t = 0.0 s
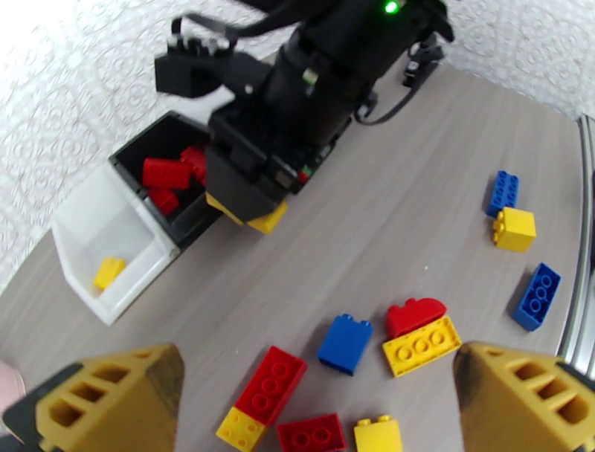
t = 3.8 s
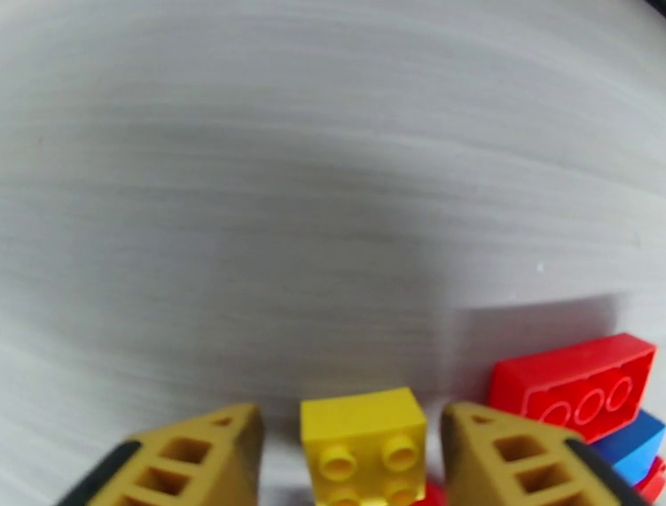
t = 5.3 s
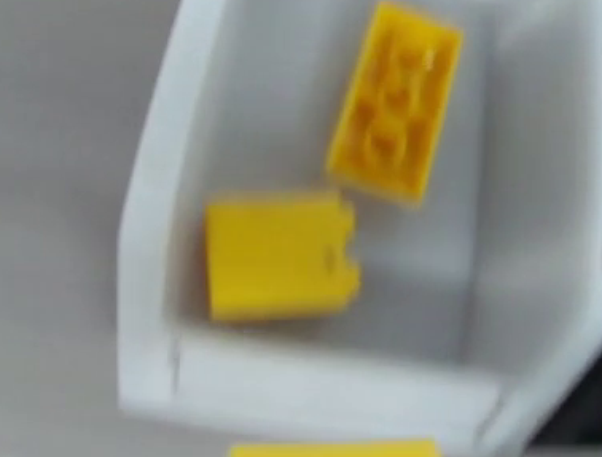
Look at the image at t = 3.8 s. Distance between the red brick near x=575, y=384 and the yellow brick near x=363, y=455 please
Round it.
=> Roughly 3in
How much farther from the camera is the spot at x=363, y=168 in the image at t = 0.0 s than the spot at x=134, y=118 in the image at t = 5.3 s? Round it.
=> 6in
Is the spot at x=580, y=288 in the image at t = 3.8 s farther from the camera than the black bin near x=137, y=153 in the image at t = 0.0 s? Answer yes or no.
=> No
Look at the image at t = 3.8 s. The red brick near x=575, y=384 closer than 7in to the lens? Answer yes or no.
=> Yes
